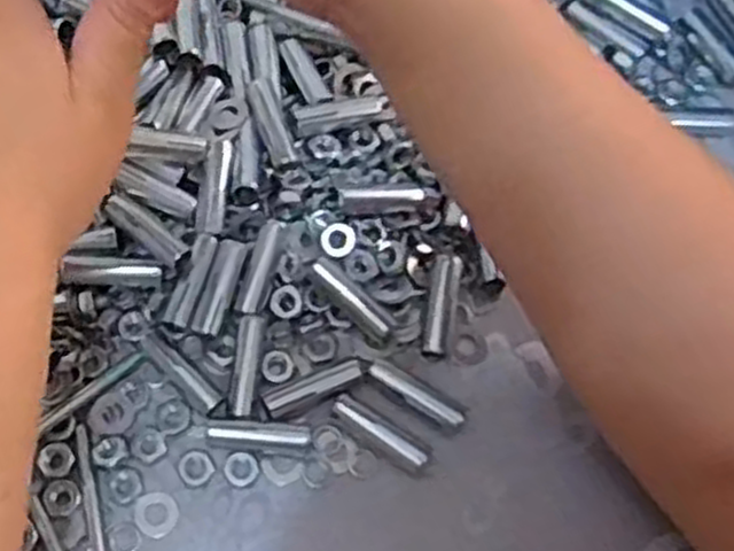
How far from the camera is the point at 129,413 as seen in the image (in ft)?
1.096

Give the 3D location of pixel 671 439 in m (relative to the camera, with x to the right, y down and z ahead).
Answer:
(0.091, 0.051, 0.298)

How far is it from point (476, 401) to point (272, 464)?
0.082 meters

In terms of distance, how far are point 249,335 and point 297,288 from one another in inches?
1.13

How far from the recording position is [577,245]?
28.3cm

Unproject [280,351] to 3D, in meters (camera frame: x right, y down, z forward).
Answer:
(-0.035, 0.030, 0.353)

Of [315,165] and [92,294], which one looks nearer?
[92,294]

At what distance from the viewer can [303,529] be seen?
0.328 metres

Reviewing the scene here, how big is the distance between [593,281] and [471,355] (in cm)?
8.9

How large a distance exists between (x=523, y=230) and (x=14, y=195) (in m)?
0.151

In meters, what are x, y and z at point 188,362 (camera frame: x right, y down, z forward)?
(-0.070, 0.034, 0.344)

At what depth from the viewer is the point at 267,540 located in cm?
32.4

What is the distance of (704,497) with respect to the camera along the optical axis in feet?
0.988

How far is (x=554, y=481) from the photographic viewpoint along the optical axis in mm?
348

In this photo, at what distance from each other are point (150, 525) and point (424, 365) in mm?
121

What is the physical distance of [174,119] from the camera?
0.369 meters

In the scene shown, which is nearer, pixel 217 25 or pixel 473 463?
pixel 473 463

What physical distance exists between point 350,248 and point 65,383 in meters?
0.123

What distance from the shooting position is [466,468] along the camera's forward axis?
34.6 centimetres

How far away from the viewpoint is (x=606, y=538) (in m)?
0.341
